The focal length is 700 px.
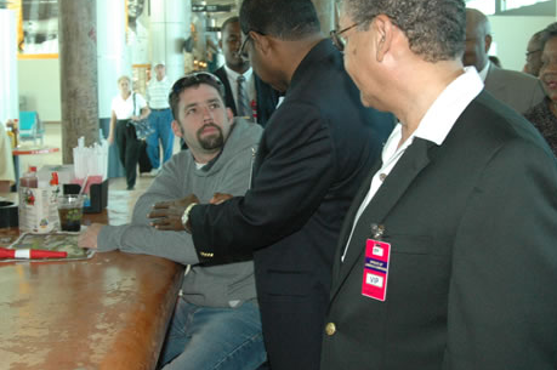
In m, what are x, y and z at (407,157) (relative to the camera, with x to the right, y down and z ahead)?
(0.24, -0.05, 1.29)

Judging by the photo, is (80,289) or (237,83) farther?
(237,83)

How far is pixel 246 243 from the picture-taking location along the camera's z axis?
213 cm

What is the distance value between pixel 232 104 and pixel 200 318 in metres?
3.11

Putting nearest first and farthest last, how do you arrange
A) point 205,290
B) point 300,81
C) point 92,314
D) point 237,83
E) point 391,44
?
point 391,44, point 92,314, point 300,81, point 205,290, point 237,83

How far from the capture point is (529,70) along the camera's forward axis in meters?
4.98

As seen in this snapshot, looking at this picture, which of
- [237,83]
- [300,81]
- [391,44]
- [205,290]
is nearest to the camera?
[391,44]

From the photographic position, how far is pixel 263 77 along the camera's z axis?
238cm

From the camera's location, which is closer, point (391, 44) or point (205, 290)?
point (391, 44)

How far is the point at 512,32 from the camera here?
17202 millimetres

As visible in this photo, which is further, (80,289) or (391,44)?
(80,289)

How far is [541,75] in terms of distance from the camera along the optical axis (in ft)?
9.17

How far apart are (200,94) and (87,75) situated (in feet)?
11.6

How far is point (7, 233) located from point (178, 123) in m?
0.78

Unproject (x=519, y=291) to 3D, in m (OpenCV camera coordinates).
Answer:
(0.39, 0.17, 1.13)

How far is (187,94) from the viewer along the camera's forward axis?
2817mm

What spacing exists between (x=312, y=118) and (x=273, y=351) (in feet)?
2.41

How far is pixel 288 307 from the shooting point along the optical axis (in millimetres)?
2135

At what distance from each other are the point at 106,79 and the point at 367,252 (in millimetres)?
9842

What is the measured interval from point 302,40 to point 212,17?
36.7 m

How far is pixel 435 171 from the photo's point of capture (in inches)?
48.9

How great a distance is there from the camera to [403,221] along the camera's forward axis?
1249 mm

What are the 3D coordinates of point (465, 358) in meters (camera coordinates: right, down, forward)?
(0.31, 0.29, 1.17)
